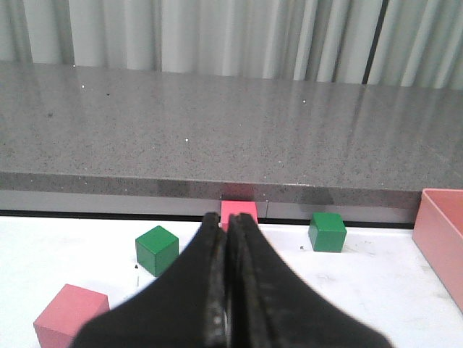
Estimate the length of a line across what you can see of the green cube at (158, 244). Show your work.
Real size ~ 6.5 cm
Endpoints: (141, 264), (170, 233)
Size in the image = sqrt((170 - 141)**2 + (264 - 233)**2) = 42 px
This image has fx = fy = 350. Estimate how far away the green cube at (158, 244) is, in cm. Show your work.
Distance from the camera = focal length * real size / size in the image = 350 * 6.5 / 42 = 54.2 cm
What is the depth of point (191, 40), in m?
1.133
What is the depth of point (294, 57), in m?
1.168
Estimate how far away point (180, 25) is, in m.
1.083
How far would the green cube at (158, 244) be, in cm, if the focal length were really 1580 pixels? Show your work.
Distance from the camera = focal length * real size / size in the image = 1580 * 6.5 / 42 = 244.5 cm
